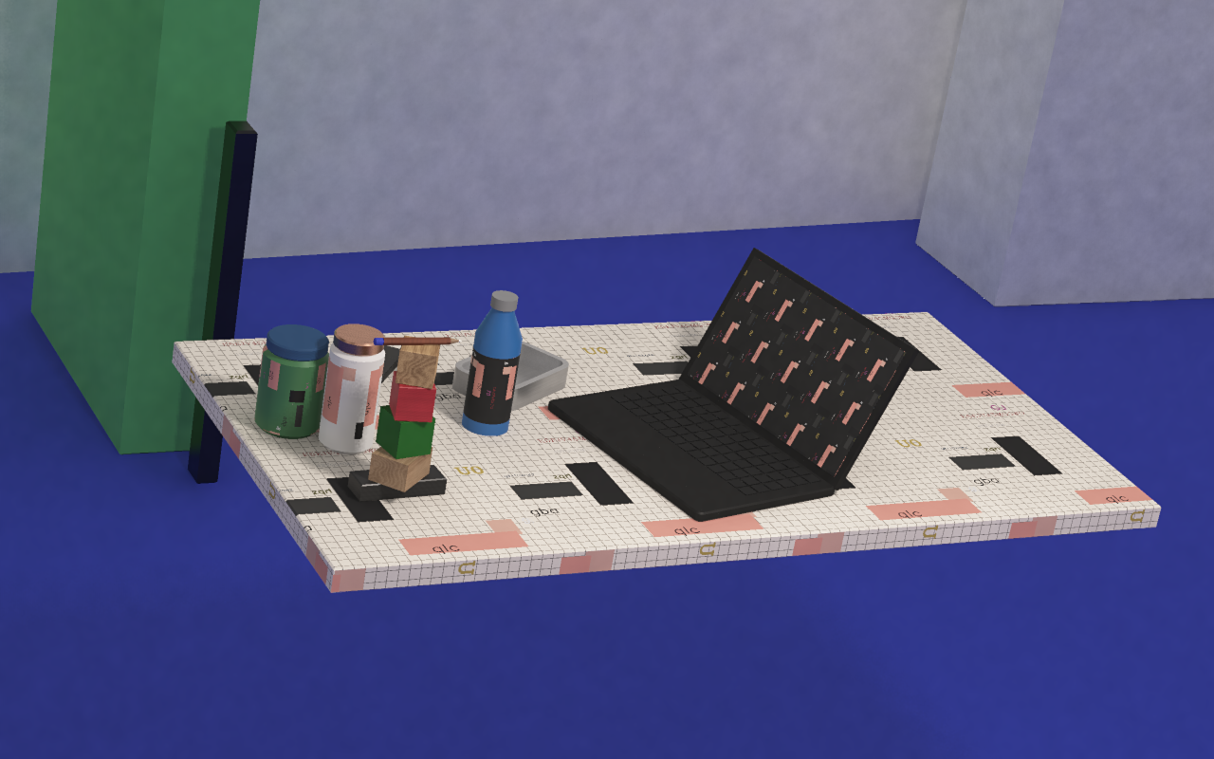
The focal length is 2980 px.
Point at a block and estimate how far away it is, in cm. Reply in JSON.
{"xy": [397, 470], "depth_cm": 320.7}
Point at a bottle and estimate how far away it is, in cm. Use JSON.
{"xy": [493, 368], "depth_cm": 338.5}
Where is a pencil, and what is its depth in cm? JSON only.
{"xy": [415, 341], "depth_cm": 317.8}
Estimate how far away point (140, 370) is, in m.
5.078
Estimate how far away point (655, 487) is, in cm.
335.5
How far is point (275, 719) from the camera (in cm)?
443.8
